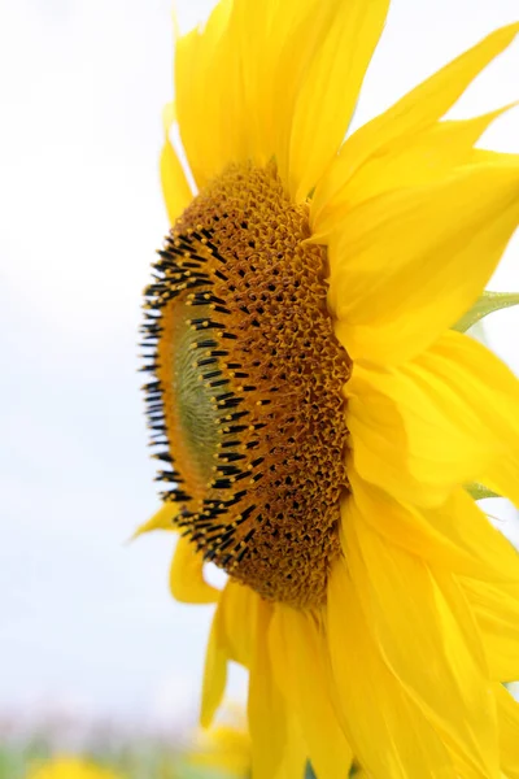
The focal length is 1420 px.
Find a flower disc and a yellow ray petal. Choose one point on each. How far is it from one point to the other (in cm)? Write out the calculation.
Flower disc: pixel (251, 387), depth ≈ 35.8 cm
Yellow ray petal: pixel (376, 696), depth ≈ 35.1 cm
Difference in the image plane ≈ 8.3 cm
Depth difference = 35.8 - 35.1 = 0.7 cm
Total distance = √(difference in the image plane² + depth difference²) = √(8.3² + 0.7²) = 8.3 cm
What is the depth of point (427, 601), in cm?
32.6
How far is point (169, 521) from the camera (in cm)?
48.5
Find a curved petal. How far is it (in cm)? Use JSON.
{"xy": [424, 642], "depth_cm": 32.2}
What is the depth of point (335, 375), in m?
0.346
